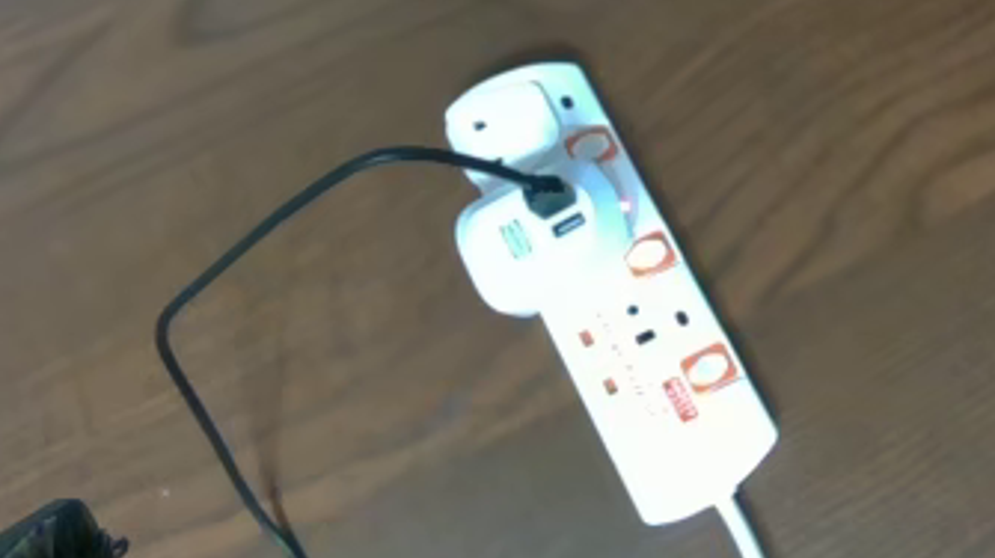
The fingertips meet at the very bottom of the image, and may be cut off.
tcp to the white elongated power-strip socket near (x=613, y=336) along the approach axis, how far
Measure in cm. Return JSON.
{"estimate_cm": 27.5}
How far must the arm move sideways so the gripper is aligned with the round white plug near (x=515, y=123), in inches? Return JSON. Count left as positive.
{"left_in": 0.8}
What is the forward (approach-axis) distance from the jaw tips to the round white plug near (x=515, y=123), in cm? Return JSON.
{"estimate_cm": 33.1}
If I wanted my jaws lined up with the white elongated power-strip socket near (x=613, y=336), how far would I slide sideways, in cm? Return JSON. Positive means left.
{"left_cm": -2.1}
